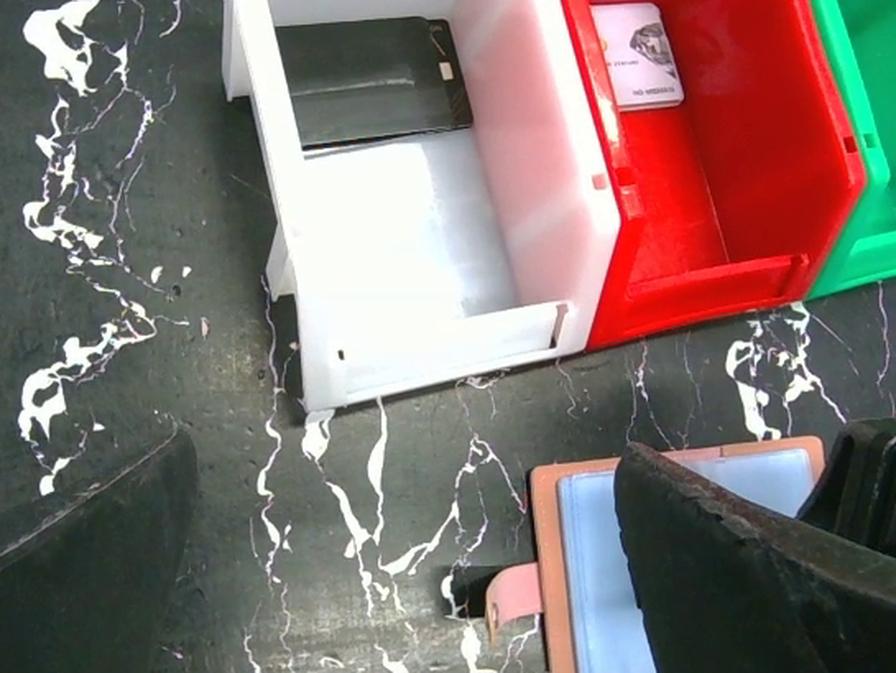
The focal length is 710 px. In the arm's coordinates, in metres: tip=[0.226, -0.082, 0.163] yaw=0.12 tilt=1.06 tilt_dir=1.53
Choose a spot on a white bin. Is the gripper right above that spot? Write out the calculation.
White bin: pixel (441, 255)
Spot straight below the gripper: (303, 465)
Error right in the picture ≈ 0.060 m
Error up in the picture ≈ 0.094 m
Picture right, in the arm's axes = (cos(yaw), sin(yaw)) = (cos(0.12), sin(0.12)) = (0.993, 0.120)
Picture up, in the arm's axes = (-sin(yaw), cos(yaw)) = (-0.120, 0.993)
Move = error right * picture right + error up * picture up = 0.060 * (0.993, 0.120) + 0.094 * (-0.120, 0.993) = (0.048, 0.101) m
New position = tip + move = (0.226, -0.082) + (0.048, 0.101) = (0.274, 0.019) m
Length of the move = sqrt(0.048^2 + 0.101^2) = 0.112 m
Lined up (within 0.02 m)? 0.112 >= 0.02, so no
